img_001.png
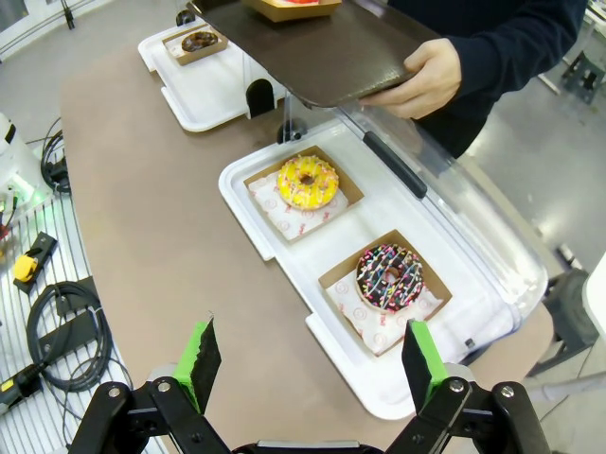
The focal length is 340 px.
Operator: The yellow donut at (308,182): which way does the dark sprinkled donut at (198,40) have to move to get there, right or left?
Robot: right
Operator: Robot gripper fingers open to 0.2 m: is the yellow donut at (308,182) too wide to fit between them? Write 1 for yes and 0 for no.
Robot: 0
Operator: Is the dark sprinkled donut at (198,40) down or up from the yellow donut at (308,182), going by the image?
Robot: up
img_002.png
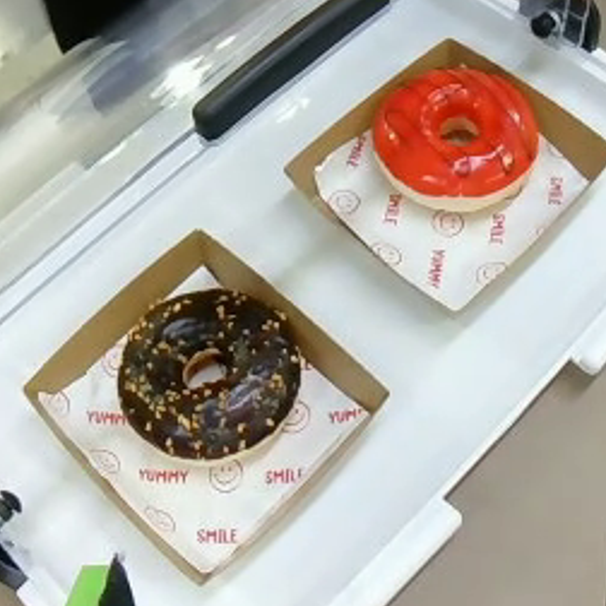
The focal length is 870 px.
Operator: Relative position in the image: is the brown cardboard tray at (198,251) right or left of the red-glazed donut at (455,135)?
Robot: left
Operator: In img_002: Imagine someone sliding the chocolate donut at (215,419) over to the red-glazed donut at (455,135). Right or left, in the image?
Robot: right
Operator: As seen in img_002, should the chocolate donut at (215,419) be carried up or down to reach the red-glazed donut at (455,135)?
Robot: up
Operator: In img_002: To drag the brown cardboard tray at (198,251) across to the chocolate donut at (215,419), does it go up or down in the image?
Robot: down
